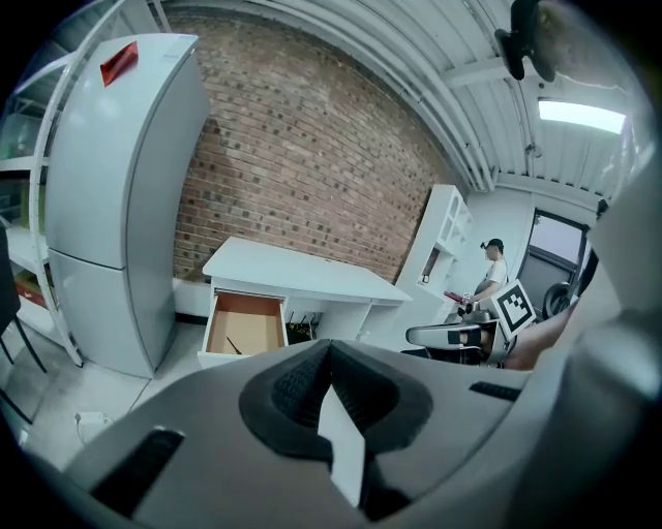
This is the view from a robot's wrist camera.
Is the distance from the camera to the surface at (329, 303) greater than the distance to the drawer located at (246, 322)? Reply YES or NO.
YES
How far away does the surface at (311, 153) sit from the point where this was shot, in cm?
about 97.5 cm
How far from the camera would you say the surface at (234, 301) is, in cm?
about 62.1 cm
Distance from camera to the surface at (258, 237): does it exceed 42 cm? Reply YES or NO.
YES
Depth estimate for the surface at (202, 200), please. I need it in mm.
about 785 mm
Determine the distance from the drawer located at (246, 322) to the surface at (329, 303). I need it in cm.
about 79.6 cm
